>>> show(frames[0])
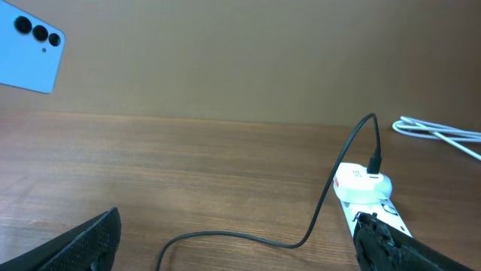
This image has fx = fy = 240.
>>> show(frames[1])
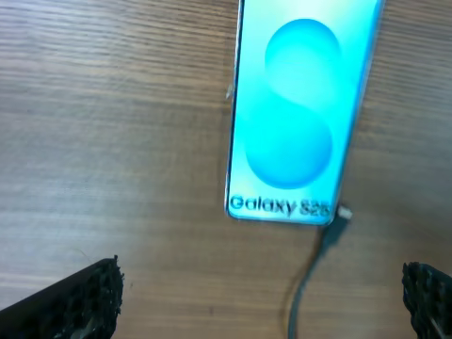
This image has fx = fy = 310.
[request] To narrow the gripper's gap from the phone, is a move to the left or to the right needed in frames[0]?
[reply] left
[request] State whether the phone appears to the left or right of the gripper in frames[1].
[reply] right
